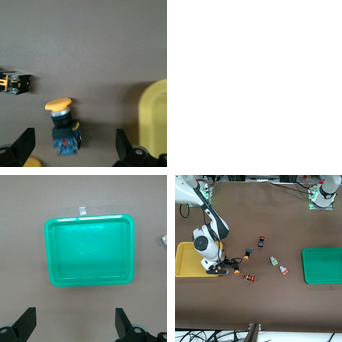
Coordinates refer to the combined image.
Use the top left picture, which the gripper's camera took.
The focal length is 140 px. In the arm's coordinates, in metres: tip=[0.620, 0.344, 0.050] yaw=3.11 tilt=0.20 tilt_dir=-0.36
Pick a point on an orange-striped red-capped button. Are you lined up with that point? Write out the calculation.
Orange-striped red-capped button: pixel (1, 79)
Spot straight below the gripper: (85, 117)
Gap right in the picture ≈ -0.115 m
Gap up in the picture ≈ 0.062 m
Picture right, in the arm's axes = (cos(yaw), sin(yaw)) = (cos(3.11), sin(3.11)) = (-1.000, 0.032)
Picture up, in the arm's axes = (-sin(yaw), cos(yaw)) = (-0.032, -1.000)
Move = gap right · picture right + gap up · picture up = -0.115 · (-1.000, 0.032) + 0.062 · (-0.032, -1.000) = (0.113, -0.066) m
Target = tip + move = (0.620, 0.344) + (0.113, -0.066) = (0.733, 0.278) m
Length of the move = √(0.113² + (-0.066)²) = 0.131 m
Lined up (within 0.02 m)? 0.131 ≥ 0.02, so no
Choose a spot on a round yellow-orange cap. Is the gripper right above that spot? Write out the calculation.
Round yellow-orange cap: pixel (59, 104)
Spot straight below the gripper: (85, 117)
Gap right in the picture ≈ -0.032 m
Gap up in the picture ≈ 0.026 m
Picture right, in the arm's axes = (cos(yaw), sin(yaw)) = (cos(3.11), sin(3.11)) = (-1.000, 0.032)
Picture up, in the arm's axes = (-sin(yaw), cos(yaw)) = (-0.032, -1.000)
Move = gap right · picture right + gap up · picture up = -0.032 · (-1.000, 0.032) + 0.026 · (-0.032, -1.000) = (0.031, -0.027) m
Target = tip + move = (0.620, 0.344) + (0.031, -0.027) = (0.651, 0.317) m
Length of the move = √(0.031² + (-0.027)²) = 0.041 m
Lined up (within 0.02 m)? 0.041 ≥ 0.02, so no
